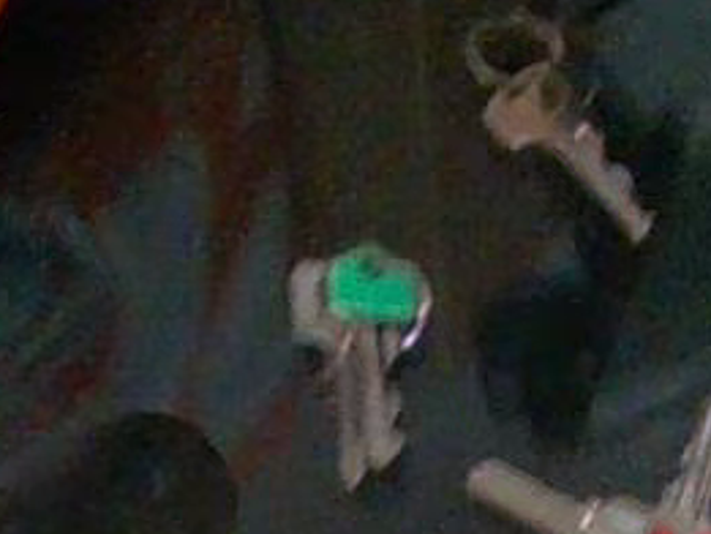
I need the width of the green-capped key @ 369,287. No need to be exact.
A gripper closing on the green-capped key @ 369,287 needs an opening of about 2 cm.
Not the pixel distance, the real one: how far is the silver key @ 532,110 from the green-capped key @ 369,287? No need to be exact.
The real-world distance between the silver key @ 532,110 and the green-capped key @ 369,287 is approximately 7 cm.
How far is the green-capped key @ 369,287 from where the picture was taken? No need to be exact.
In this image, the depth of the green-capped key @ 369,287 is roughly 25 cm.
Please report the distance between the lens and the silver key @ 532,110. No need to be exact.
The silver key @ 532,110 appears at a camera distance of 27 cm.
